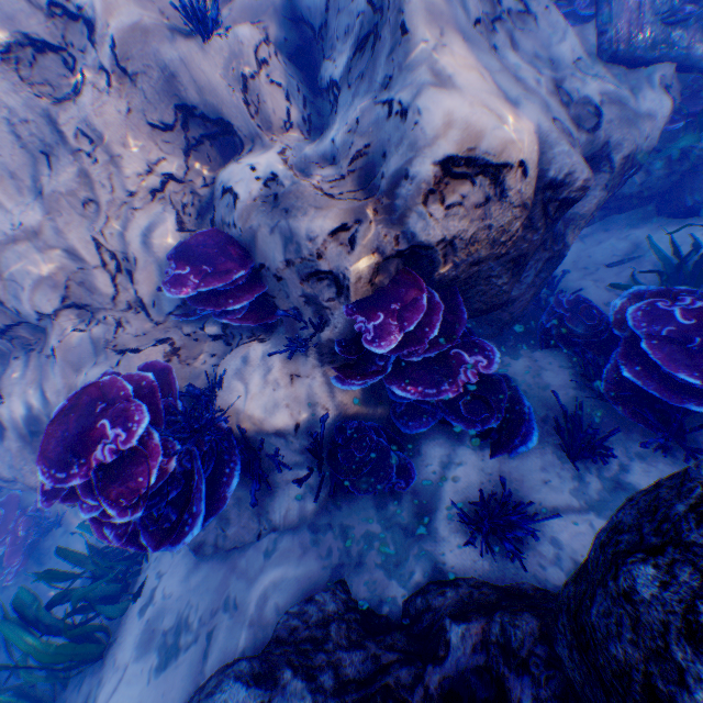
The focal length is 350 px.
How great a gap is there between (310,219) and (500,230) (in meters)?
1.64

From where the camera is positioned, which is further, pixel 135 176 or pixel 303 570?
pixel 135 176

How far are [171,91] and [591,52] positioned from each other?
521 centimetres

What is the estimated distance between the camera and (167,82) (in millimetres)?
3621

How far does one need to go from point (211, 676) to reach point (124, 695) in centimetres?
121

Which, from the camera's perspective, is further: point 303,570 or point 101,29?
point 101,29

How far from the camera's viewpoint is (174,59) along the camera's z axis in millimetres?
3512

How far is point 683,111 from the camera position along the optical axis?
15.1ft

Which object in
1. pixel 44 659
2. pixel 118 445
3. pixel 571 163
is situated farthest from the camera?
pixel 44 659

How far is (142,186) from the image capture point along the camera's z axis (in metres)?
3.94

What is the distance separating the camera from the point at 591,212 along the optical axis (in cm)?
411

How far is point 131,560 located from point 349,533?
341 centimetres

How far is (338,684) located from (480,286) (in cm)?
336

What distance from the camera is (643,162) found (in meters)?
4.31

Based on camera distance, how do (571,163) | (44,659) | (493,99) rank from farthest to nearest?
(44,659) > (571,163) > (493,99)

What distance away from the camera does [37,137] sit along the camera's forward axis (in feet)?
12.0

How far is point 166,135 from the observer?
3953 millimetres

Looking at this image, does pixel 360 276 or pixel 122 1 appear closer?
pixel 360 276

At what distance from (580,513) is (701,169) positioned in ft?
17.5

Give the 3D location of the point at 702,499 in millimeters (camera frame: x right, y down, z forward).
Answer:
(1536, 646, 1538)

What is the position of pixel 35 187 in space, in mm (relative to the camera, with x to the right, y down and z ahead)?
(-3401, -1768, 3785)

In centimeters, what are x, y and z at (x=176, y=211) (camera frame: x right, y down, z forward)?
(-202, -162, 406)

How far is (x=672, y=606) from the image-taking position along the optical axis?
4.43 feet
